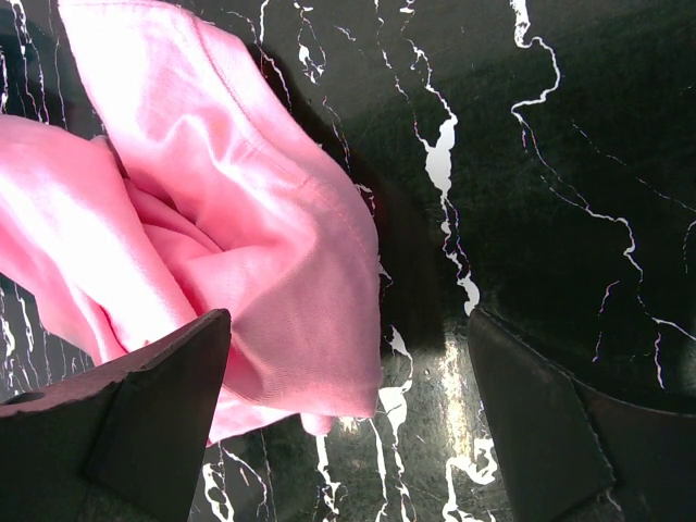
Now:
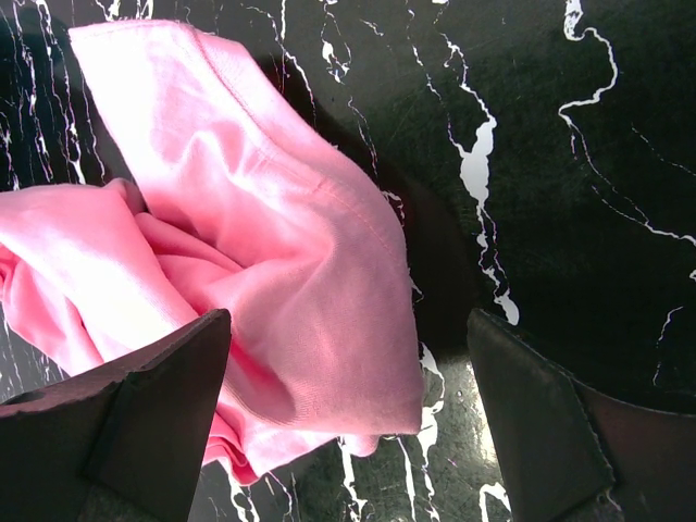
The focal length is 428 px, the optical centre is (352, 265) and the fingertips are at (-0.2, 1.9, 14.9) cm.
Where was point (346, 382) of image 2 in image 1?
[312, 366]
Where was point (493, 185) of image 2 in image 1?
[455, 176]
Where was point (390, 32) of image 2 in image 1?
[362, 37]
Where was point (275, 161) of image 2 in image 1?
[263, 154]
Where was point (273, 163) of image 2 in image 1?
[261, 156]
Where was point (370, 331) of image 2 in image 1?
[339, 321]
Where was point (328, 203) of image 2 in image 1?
[312, 200]
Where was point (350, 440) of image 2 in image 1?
[309, 420]
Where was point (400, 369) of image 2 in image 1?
[362, 359]
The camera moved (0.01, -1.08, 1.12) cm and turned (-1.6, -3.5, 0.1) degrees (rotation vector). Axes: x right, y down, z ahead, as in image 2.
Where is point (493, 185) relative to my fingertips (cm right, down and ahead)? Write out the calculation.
Match in image 1: (455, 176)
Lens distortion: small
Corrected for the turn = (455, 176) rotated by (1.6, 3.5, -0.1) degrees = (484, 162)
Parallax in y = 162 - 185 = -23 px
Pixels from centre = 162 - 265 = -103 px
Depth = (focal length × move down - pixels from centre × move ahead) / parallax = (428 × (-1.08) - (-103) × 1.12) / (-23) = (-462.24 - (-115.36)) / (-23) = -346.88 / (-23) = 15.1 cm
Right of the camera = (x - centre x) × depth / focal length = (493 - 352) × 15.1 / 428 = 5.0 cm
Down from the camera = (y - centre y) × depth / focal length = (185 - 265) × 15.1 / 428 = -2.8 cm
Offset = (right, down, depth) - fingertips = (5.0, -2.8, 15.1) - (-0.2, 1.9, 14.9) = (5.2, -4.7, 0.2) cm
Is that point where the fingertips would close? no
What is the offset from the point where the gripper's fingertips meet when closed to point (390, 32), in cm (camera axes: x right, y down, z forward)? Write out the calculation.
Match in image 1: (362, 37)
Lens distortion: small
Corrected for the turn = (362, 37) rotated by (1.6, 3.5, -0.1) degrees = (388, 21)
Parallax in y = 21 - 32 = -11 px
Pixels from centre = 21 - 265 = -244 px
Depth = (focal length × move down - pixels from centre × move ahead) / parallax = (428 × (-1.08) - (-244) × 1.12) / (-11) = (-462.24 - (-273.28)) / (-11) = -188.96 / (-11) = 17.2 cm
Right of the camera ≈ 1.6 cm
Down from the camera ≈ -9.5 cm
Offset = (right, down, depth) - fingertips = (1.6, -9.5, 17.2) - (-0.2, 1.9, 14.9) = (1.8, -11.4, 2.3) cm
Is that point where the fingertips would close? no
